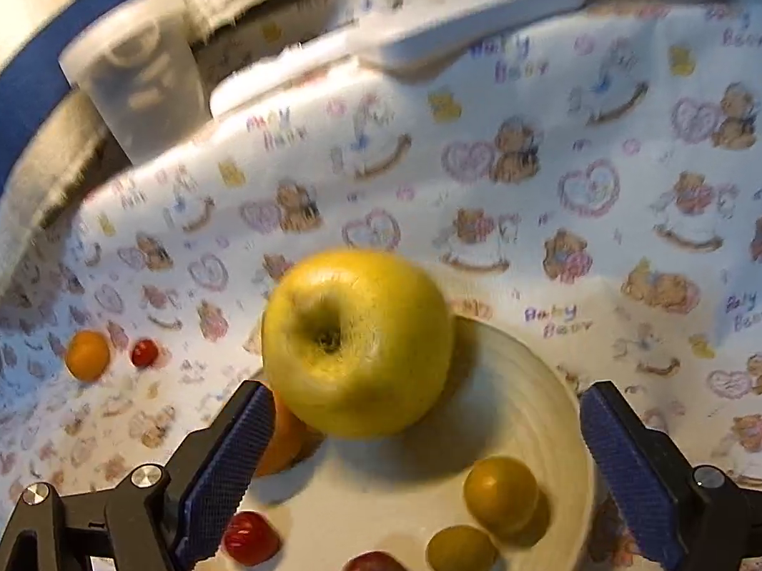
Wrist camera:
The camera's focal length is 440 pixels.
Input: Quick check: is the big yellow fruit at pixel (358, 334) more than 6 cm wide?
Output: Yes
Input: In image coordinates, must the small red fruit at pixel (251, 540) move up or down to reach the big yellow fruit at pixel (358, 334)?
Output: Up
